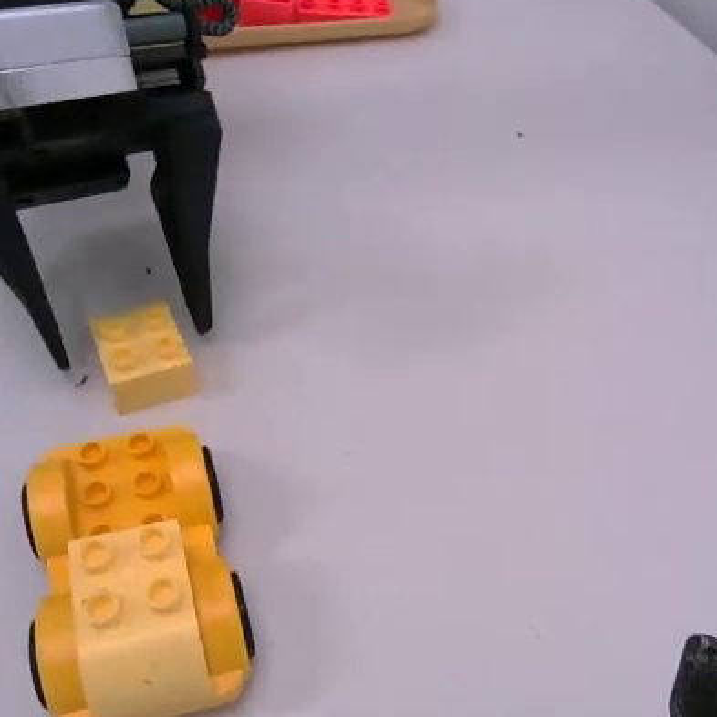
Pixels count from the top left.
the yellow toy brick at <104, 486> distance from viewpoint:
23.1 centimeters
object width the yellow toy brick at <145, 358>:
3.1 centimeters
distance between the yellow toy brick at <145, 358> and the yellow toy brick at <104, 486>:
6.1 centimeters
